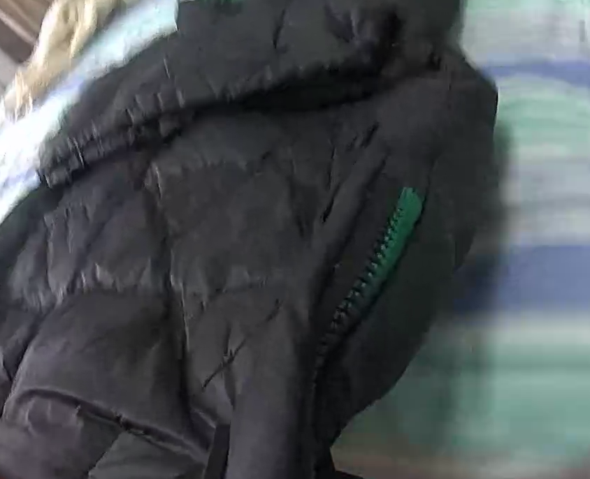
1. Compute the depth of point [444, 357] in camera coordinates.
19.8 centimetres
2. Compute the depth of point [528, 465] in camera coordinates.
15.3 centimetres
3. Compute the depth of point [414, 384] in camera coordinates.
19.8 centimetres
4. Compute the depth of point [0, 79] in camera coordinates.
185.9 centimetres
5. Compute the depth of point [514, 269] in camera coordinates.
20.6 centimetres
